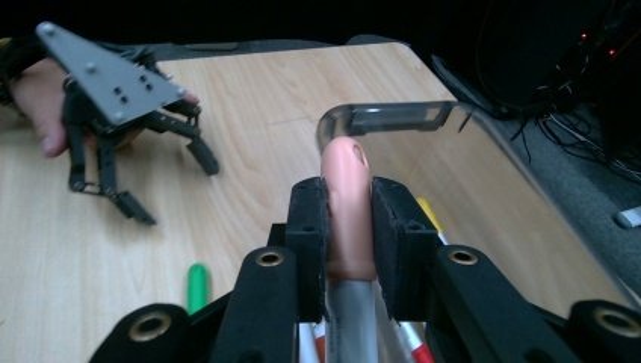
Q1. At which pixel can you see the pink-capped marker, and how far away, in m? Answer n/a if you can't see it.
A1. (346, 204), 0.099 m

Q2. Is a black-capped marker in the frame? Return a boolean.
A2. False

